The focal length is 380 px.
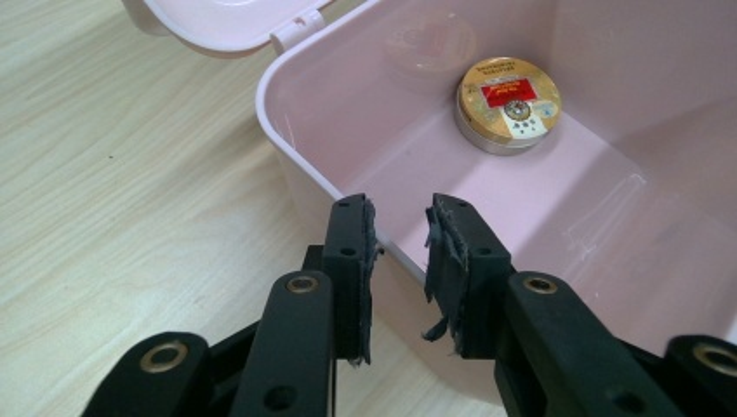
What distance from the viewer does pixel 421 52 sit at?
21.9 cm

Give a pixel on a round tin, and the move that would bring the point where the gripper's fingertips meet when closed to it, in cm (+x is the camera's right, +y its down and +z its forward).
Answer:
[508,103], offset (8.5, -7.8, 14.0)

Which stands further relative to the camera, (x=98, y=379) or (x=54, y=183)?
(x=54, y=183)

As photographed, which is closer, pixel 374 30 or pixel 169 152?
pixel 374 30

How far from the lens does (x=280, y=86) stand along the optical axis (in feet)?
0.526

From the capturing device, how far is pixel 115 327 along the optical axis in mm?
212

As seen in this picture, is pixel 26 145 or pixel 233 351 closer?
pixel 233 351

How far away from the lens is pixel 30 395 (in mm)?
197

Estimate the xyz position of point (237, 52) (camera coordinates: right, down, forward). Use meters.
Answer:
(-0.059, -0.070, 0.170)

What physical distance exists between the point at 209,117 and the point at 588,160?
274 mm

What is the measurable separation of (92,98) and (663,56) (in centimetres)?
37.7

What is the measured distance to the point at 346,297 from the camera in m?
0.077

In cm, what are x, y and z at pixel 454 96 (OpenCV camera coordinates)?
(6.4, -8.4, 28.3)

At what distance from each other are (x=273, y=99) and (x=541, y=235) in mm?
184

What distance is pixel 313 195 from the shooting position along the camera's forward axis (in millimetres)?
143

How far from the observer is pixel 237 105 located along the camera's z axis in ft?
0.914

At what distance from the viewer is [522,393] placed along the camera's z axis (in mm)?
66

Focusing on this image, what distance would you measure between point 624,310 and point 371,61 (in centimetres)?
20.7
